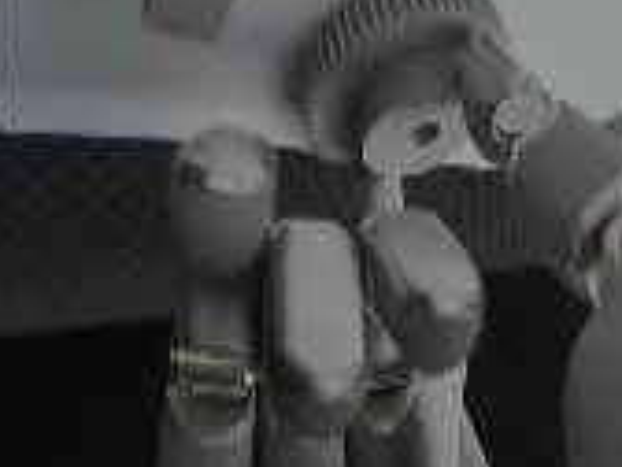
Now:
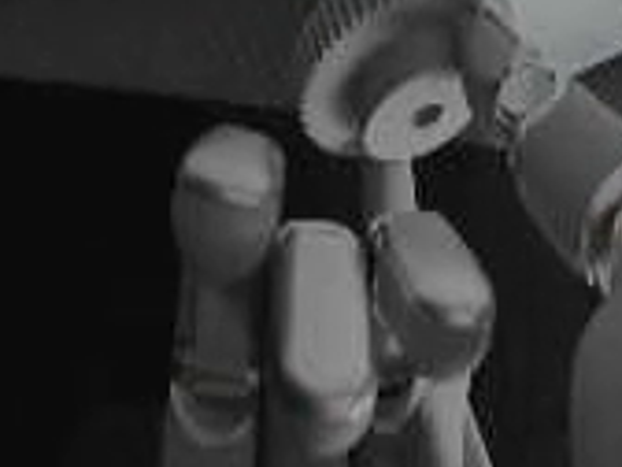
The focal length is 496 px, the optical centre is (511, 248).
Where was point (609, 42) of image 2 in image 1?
out of view
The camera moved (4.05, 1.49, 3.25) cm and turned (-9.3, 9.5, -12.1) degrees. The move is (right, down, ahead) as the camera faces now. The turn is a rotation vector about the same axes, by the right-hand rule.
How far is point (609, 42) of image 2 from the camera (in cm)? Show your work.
In image 1: out of view, so can't triangulate
Estimated depth ≈ 31.7 cm
